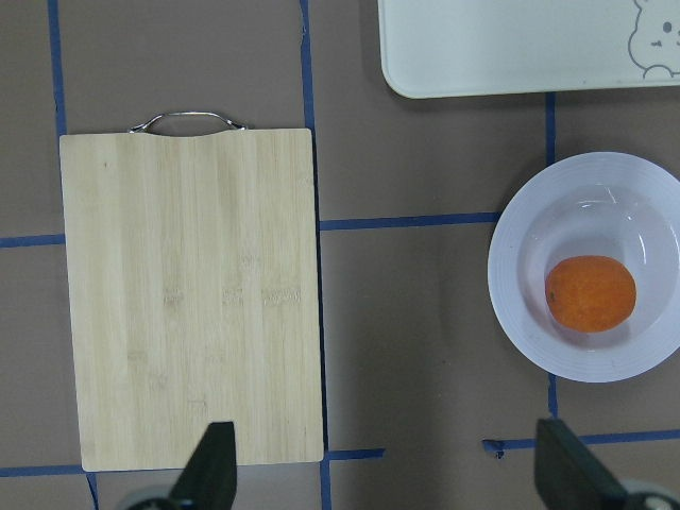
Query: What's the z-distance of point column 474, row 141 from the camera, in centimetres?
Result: approx. 49.4 centimetres
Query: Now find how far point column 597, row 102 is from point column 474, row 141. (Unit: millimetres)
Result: approx. 131 millimetres
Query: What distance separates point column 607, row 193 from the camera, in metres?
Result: approx. 0.482 metres
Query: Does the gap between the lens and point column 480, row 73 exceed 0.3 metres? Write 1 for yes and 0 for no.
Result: 1
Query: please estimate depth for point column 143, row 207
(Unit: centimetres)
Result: approx. 48.1 centimetres
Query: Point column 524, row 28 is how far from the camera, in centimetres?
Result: approx. 48.4 centimetres
